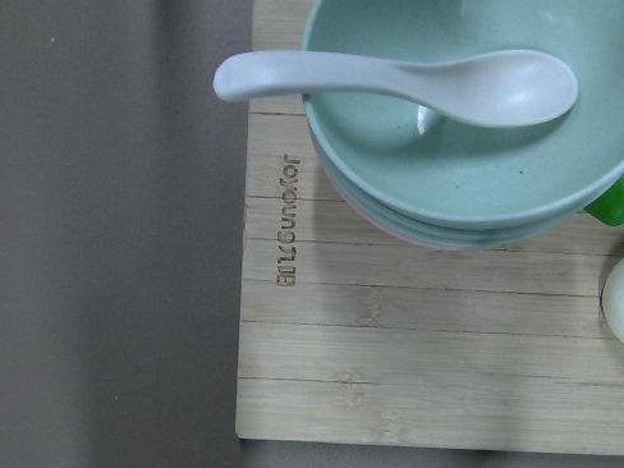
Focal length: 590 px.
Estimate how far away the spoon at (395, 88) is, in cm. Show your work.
Actual size ≈ 15.1 cm
Edges: (214, 88), (578, 88)
Size in pixels = 578 − 214 = 364 px
Distance from the camera = focal length × actual size ÷ size in pixels = 590 × 15.1 ÷ 364 = 24.5 cm
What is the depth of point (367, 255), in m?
0.318
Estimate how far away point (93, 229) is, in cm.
33.0
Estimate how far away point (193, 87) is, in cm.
32.8
